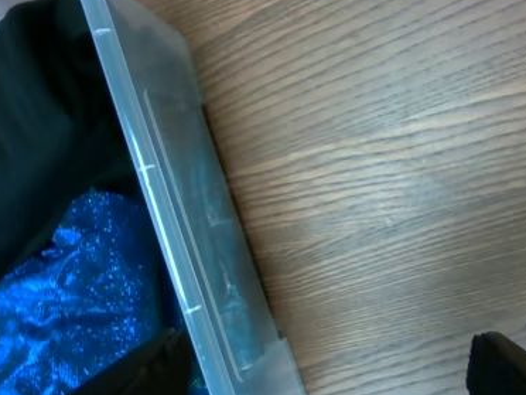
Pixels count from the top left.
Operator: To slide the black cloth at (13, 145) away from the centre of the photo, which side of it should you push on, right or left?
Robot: Right
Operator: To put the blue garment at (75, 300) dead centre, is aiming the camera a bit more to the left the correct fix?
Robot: Yes
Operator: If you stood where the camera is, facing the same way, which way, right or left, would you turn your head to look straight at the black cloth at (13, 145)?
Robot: Left
